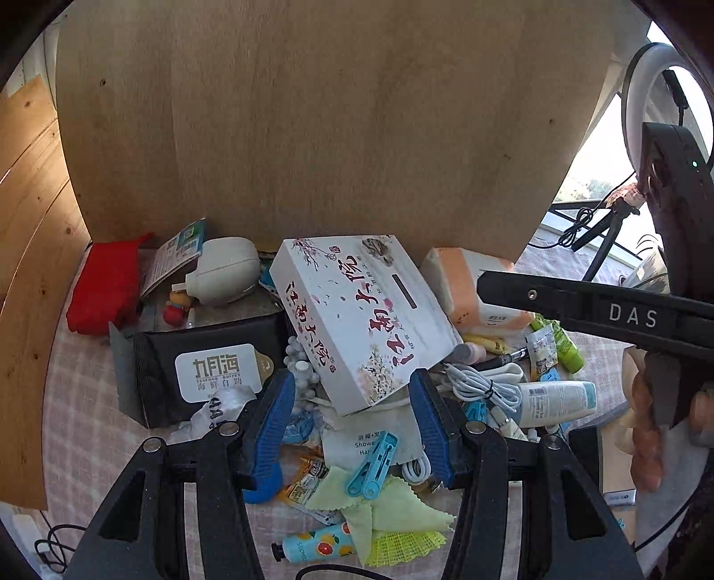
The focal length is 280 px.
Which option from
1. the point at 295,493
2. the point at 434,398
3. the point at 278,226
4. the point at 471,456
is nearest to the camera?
the point at 471,456

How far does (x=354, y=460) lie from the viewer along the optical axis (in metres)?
0.18

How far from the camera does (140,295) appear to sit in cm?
20.8

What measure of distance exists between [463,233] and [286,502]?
0.30 m

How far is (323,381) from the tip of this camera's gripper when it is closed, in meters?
0.05

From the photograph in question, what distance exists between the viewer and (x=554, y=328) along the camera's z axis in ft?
0.94

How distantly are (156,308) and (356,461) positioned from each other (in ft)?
0.76

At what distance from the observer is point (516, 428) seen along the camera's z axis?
0.20 metres

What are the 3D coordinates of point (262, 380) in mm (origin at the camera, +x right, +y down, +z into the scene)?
(-70, 60, 198)

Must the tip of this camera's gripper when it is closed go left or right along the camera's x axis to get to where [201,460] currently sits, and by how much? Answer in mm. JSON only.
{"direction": "left", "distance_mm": 42}

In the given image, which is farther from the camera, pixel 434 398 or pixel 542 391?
pixel 542 391

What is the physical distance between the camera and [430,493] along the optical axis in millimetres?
191

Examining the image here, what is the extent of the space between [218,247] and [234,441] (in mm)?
181

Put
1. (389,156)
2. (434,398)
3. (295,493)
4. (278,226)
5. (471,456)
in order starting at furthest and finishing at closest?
(278,226)
(389,156)
(295,493)
(434,398)
(471,456)

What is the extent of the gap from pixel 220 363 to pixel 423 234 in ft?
0.72

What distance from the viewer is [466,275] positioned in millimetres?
242

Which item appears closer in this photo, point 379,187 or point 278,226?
point 379,187

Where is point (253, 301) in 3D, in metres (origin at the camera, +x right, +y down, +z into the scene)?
(-0.094, -0.001, 0.248)

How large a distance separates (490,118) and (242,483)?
27.3 centimetres

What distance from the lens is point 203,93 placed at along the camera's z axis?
0.472 ft

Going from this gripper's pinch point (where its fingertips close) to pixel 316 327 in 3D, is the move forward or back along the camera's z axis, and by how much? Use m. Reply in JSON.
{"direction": "forward", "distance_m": 0.034}

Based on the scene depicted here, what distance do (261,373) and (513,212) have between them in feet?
0.93

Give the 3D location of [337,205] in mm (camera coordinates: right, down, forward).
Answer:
(-14, -87, 237)

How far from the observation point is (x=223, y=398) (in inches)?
6.29

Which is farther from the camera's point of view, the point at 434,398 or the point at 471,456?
the point at 434,398

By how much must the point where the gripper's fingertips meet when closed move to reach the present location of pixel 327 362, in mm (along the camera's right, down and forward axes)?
(-15, 2, 33)

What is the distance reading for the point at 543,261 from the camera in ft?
1.18
